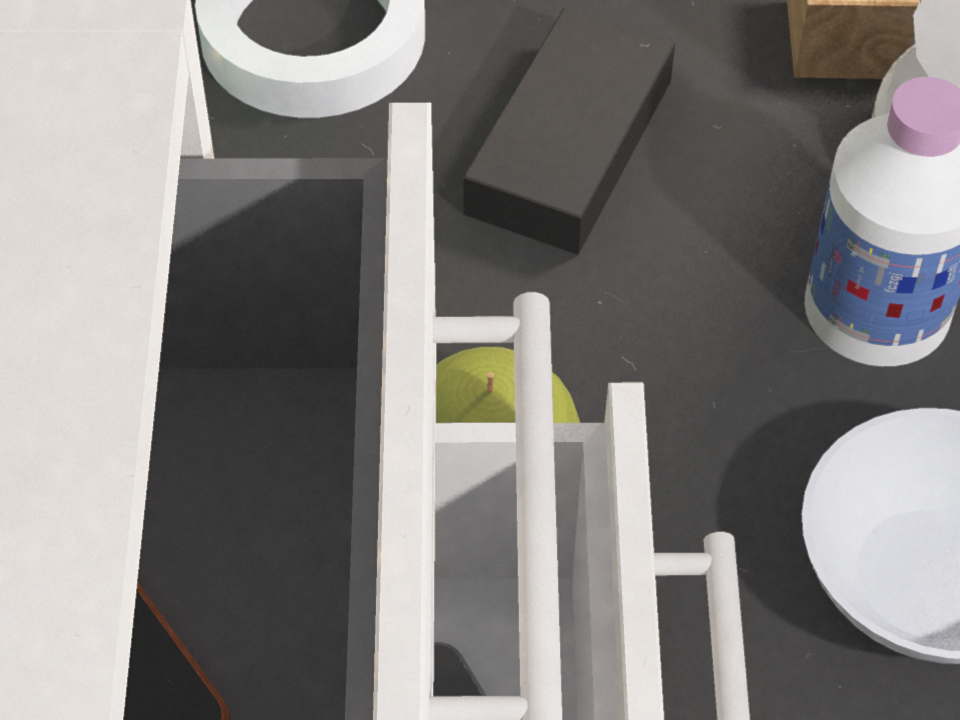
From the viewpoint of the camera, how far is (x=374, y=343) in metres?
0.58

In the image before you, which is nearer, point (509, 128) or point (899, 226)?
point (899, 226)

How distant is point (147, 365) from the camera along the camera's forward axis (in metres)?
0.53

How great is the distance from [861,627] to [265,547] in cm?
25.1

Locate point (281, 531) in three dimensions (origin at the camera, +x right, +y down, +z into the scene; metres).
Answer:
(-0.063, 0.054, 0.660)

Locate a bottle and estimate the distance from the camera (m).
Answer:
[892,231], 0.826 m

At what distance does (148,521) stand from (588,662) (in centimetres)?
15.6

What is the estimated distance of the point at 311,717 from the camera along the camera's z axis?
62.3cm

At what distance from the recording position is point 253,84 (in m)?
0.97

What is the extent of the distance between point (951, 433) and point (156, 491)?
13.38 inches

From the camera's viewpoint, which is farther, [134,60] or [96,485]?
[134,60]

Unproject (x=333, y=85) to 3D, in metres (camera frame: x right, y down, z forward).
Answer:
(-0.067, -0.126, 0.962)

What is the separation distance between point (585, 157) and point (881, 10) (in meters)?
0.15

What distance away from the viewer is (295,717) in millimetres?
623

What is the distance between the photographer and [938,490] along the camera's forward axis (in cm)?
85.0

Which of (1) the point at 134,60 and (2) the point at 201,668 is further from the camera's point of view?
(2) the point at 201,668

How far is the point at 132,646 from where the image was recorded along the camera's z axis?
0.63 metres

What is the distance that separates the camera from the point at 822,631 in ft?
2.70
